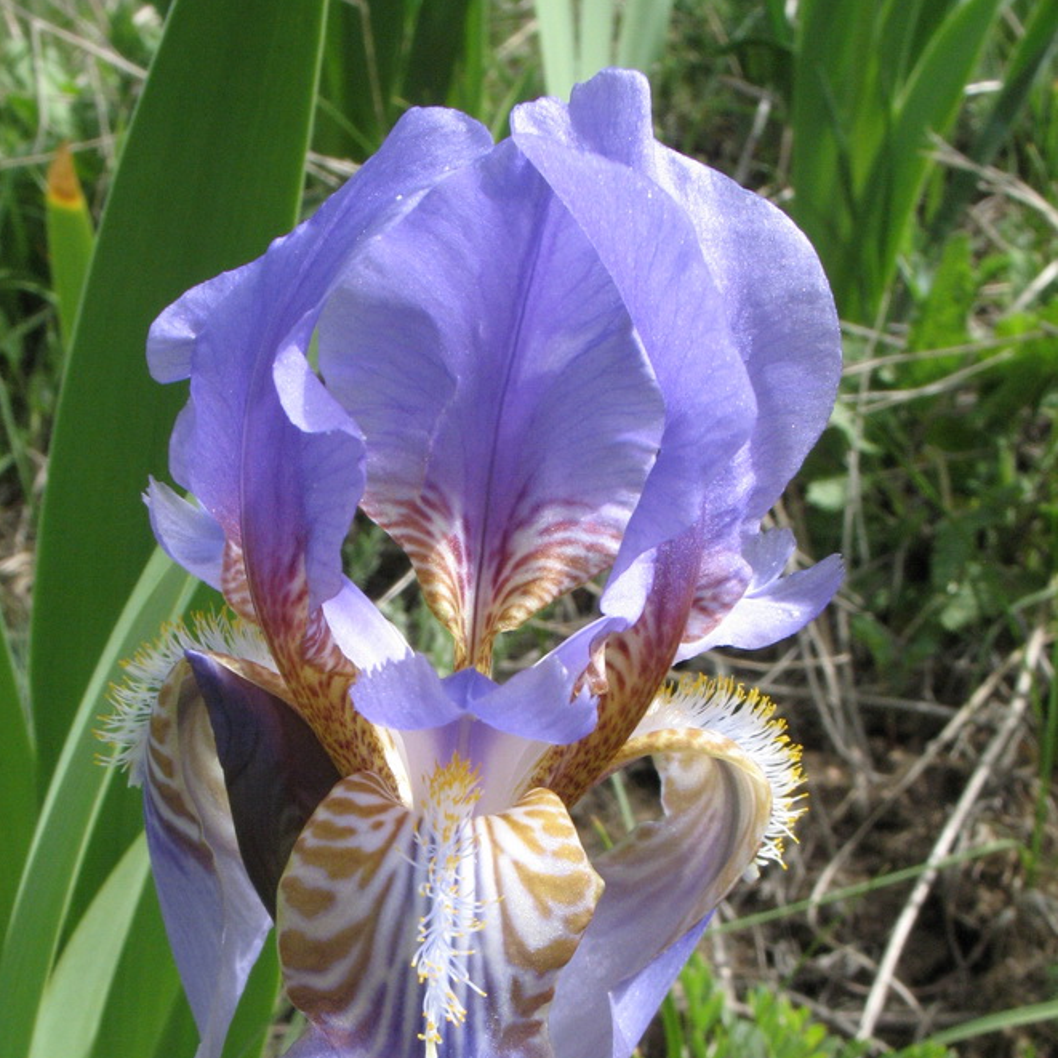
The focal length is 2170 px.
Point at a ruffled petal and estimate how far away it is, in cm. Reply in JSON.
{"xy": [757, 340], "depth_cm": 18.9}
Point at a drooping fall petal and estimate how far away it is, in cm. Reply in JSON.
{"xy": [423, 1047], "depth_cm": 17.8}
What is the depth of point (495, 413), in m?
0.193
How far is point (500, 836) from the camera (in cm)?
18.5
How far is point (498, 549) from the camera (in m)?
0.202
